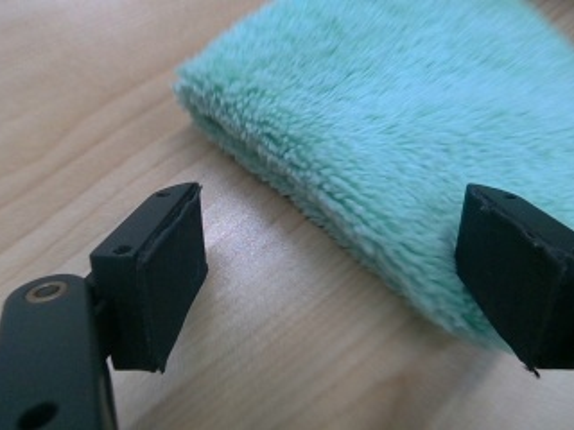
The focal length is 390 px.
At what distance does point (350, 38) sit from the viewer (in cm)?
12.5

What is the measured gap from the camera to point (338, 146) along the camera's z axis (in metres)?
0.103

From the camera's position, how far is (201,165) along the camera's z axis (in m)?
0.130

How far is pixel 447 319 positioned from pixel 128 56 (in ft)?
0.453

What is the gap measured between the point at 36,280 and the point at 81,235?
5.1 centimetres

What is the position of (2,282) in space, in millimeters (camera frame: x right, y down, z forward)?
(-79, 19, 112)

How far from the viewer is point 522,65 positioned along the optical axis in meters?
0.138

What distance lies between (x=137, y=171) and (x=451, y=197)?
0.096 meters

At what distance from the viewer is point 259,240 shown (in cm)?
12.2

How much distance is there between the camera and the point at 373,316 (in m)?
0.116

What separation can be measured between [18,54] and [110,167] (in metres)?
0.058

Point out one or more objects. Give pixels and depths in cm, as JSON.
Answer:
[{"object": "towel", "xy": [411, 115], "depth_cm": 11.4}]

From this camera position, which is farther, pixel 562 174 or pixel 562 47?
pixel 562 47

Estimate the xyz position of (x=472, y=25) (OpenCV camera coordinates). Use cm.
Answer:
(7.0, -7.2, 14.3)

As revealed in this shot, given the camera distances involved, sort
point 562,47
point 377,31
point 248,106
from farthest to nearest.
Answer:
point 562,47 > point 377,31 > point 248,106

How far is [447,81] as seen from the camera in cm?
12.5

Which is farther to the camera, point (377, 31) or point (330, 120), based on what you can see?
point (377, 31)

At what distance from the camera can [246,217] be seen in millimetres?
124
